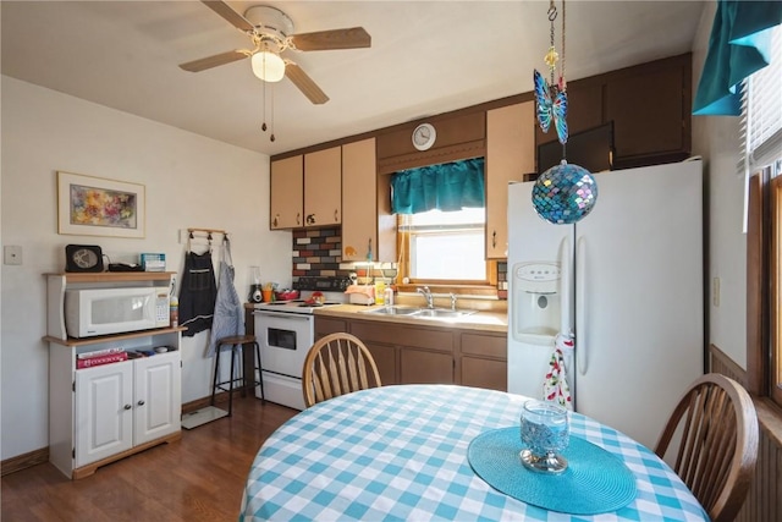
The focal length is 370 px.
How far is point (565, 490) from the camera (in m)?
0.865
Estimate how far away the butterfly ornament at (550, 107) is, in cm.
117.0
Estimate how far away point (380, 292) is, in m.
3.336
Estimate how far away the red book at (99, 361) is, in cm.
229.7
